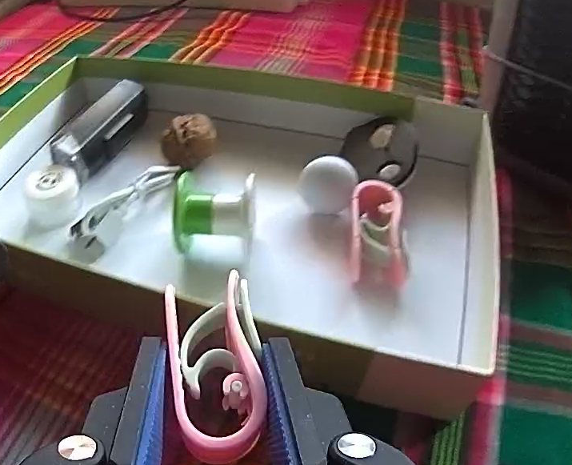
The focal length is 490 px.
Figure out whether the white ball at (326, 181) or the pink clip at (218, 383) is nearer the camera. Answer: The pink clip.
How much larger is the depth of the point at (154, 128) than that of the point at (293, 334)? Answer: 12.6 centimeters.
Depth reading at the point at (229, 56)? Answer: 33.5 centimeters.
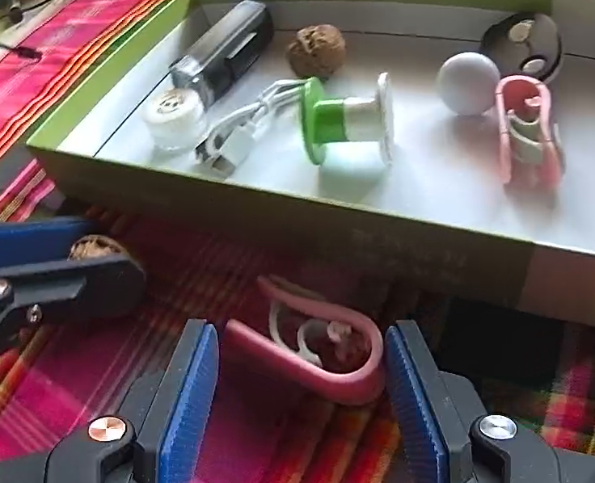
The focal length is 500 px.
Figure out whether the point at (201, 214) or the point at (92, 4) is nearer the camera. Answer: The point at (201, 214).
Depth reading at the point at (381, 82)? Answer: 16.4 centimeters.
